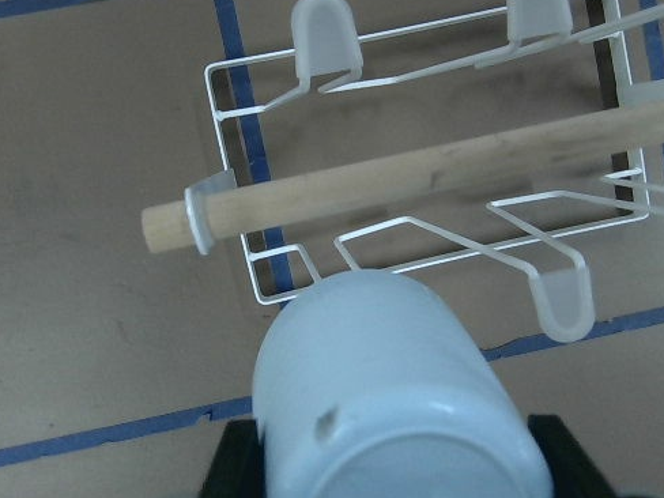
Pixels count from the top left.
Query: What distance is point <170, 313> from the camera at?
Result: about 36.0cm
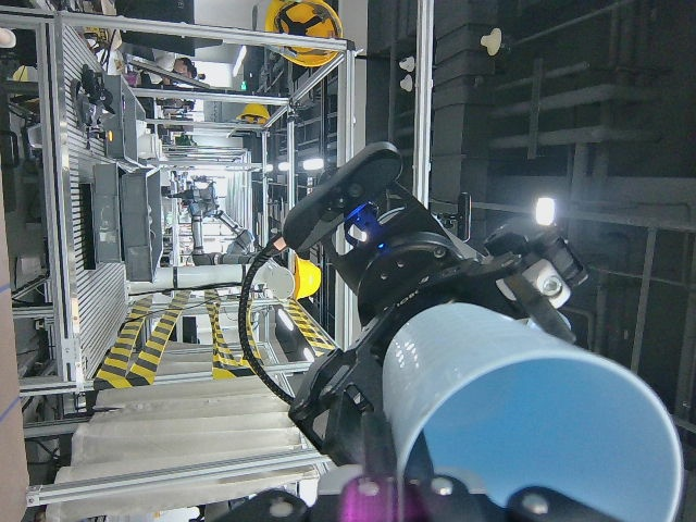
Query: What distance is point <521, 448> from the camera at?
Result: about 19.8cm
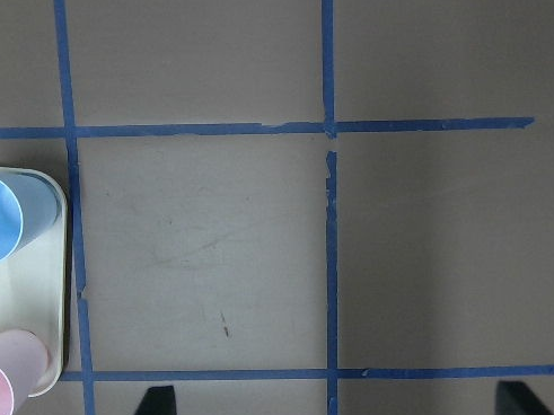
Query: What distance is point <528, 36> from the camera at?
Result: about 45.6cm
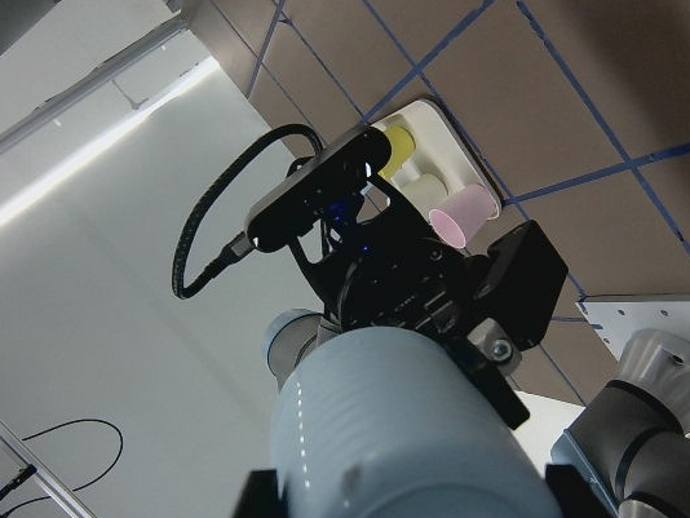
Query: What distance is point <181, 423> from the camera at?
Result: about 228.5cm
